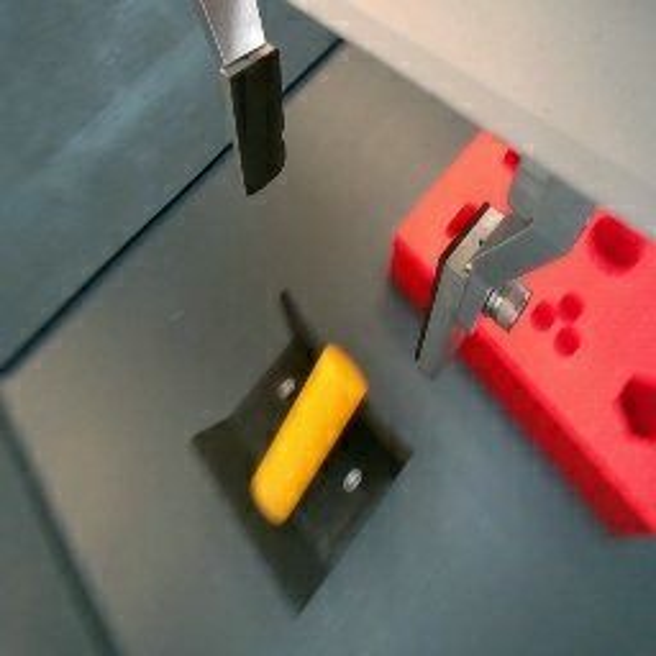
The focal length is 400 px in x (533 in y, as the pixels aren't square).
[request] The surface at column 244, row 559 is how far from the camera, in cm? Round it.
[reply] 30 cm
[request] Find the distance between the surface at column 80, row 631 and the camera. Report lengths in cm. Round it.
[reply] 29 cm
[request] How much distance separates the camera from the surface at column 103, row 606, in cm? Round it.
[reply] 30 cm
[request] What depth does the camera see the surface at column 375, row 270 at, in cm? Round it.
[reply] 36 cm
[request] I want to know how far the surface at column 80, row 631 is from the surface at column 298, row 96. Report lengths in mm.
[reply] 406 mm
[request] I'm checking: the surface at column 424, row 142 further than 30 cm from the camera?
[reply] yes
